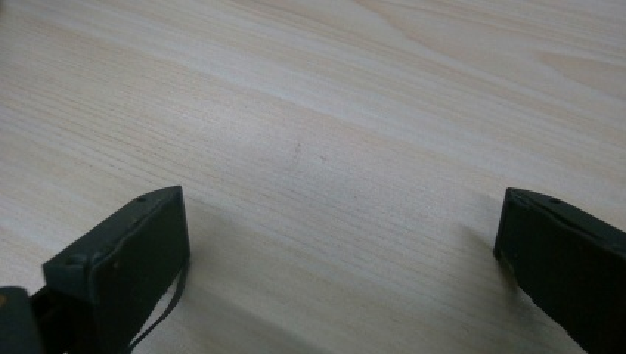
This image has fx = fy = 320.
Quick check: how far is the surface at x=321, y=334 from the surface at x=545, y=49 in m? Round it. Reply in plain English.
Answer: I get 0.15 m.
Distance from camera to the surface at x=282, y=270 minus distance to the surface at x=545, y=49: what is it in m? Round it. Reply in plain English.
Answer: Around -0.04 m, I think.
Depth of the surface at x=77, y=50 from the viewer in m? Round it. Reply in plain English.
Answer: Depth: 0.14 m.
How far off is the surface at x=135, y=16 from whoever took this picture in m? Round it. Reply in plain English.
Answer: 0.15 m.
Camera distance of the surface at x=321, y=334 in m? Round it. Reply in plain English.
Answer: 0.09 m, roughly.
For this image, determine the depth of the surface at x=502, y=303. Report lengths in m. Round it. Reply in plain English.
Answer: About 0.09 m from the camera.
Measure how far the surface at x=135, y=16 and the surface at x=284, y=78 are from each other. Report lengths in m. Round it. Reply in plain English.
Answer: It comes to 0.08 m.
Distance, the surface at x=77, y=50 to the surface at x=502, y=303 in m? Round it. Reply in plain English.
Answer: It comes to 0.19 m.
